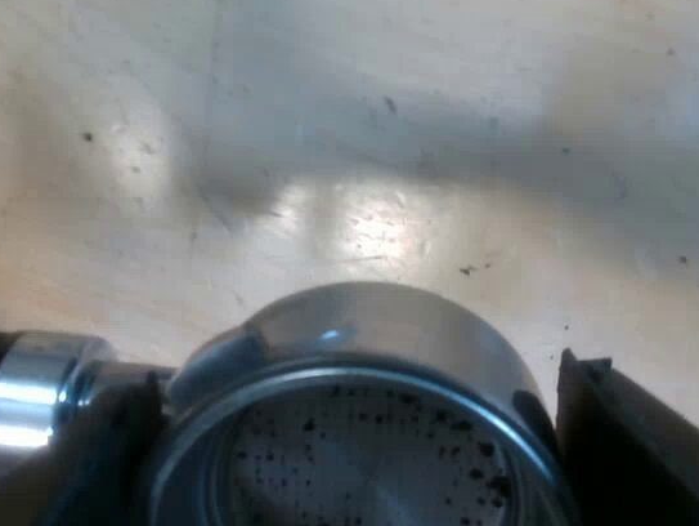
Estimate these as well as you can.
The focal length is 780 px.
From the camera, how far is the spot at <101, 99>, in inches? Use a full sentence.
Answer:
The range from the camera to the spot at <101, 99> is 10.6in.
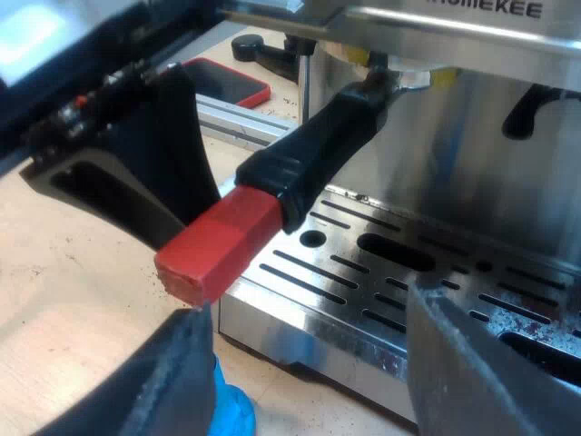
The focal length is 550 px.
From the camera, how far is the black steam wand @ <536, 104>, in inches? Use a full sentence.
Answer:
The range from the camera to the black steam wand @ <536, 104> is 12.3in.
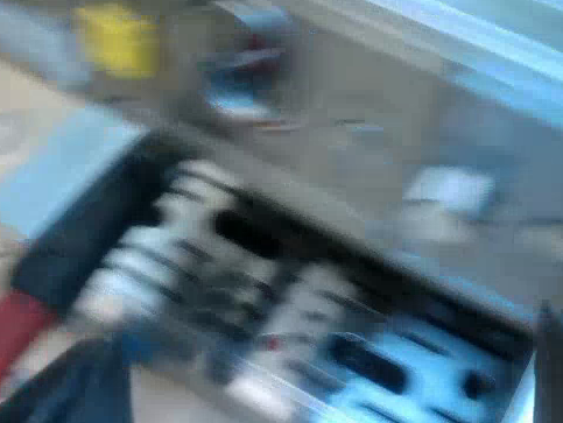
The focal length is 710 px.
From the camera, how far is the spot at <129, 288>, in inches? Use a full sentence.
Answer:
The range from the camera to the spot at <129, 288> is 16.9in.
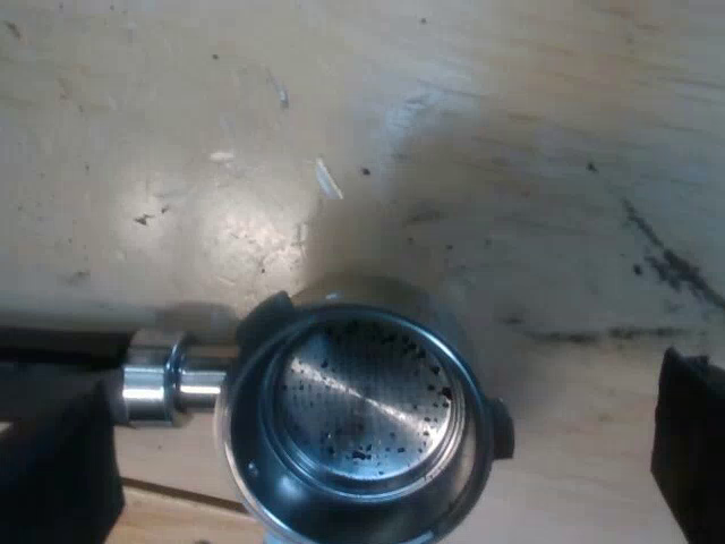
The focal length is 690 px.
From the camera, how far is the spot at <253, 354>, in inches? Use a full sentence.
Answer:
The range from the camera to the spot at <253, 354> is 5.7in.
